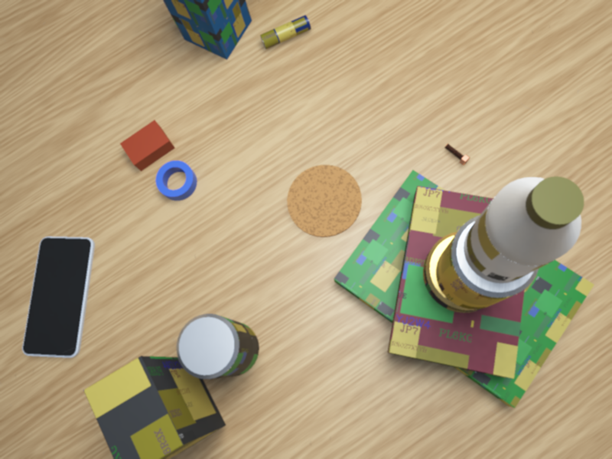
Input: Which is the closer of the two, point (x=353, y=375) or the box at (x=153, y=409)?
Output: the box at (x=153, y=409)
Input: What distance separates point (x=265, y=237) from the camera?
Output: approximately 69.9 centimetres
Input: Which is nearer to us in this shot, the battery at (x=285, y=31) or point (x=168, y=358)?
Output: point (x=168, y=358)
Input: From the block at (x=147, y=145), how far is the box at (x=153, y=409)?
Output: approximately 36.2 centimetres
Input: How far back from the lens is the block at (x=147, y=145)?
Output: approximately 72.0 centimetres
